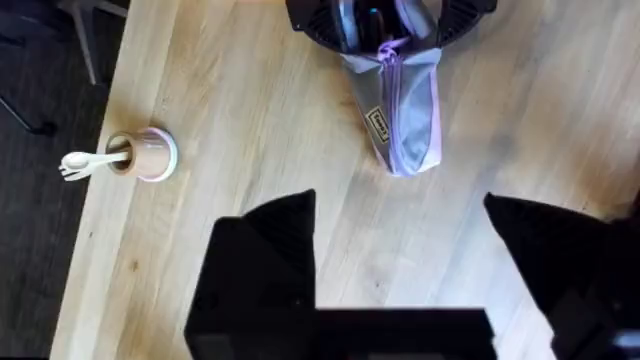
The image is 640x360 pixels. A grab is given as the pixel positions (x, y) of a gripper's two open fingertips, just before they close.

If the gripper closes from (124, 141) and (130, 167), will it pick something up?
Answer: No

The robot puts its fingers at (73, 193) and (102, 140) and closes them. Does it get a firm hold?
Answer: Yes

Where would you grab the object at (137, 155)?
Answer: [[122, 124], [133, 185]]

